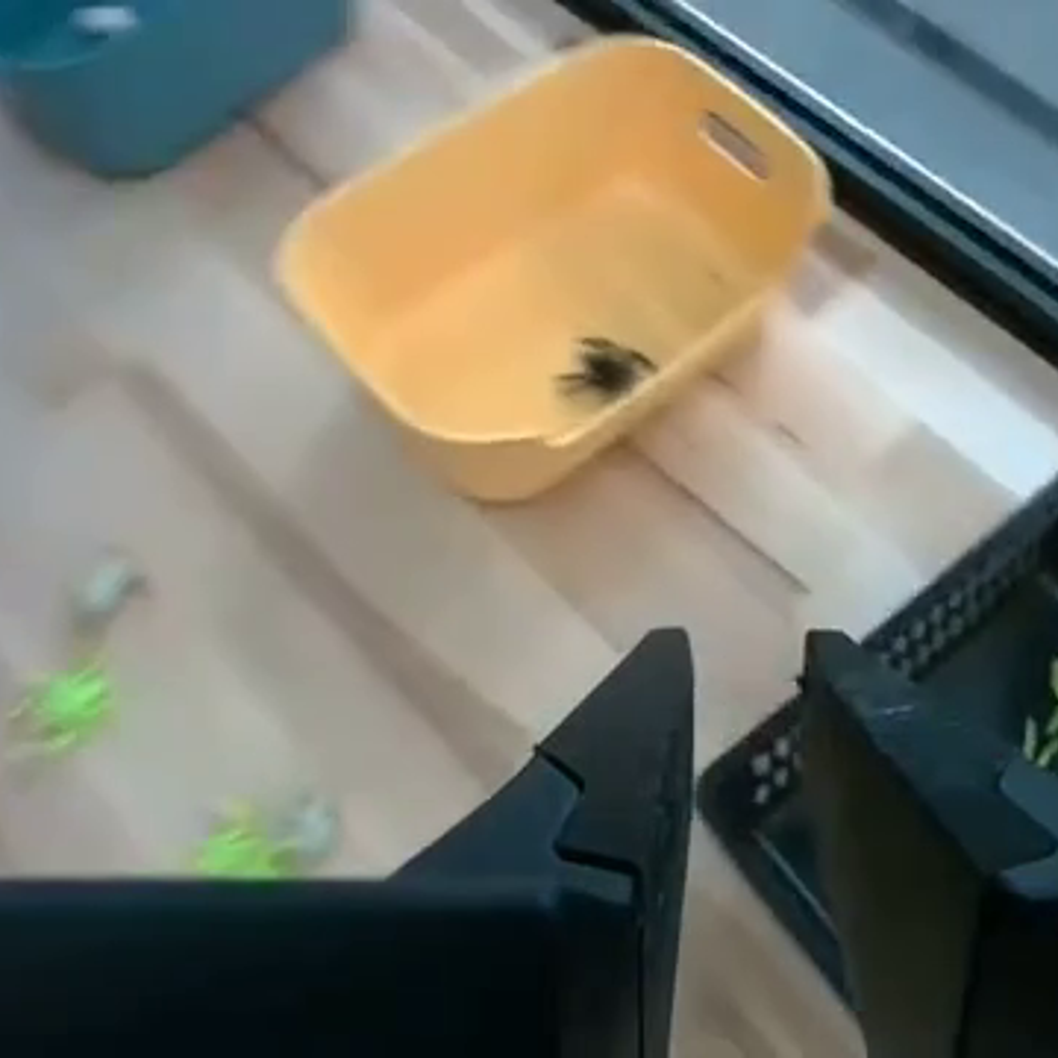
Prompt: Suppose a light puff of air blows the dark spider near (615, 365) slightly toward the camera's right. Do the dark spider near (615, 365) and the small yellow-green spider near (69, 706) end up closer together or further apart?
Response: further apart

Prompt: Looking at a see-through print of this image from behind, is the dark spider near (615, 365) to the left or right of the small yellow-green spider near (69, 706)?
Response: left

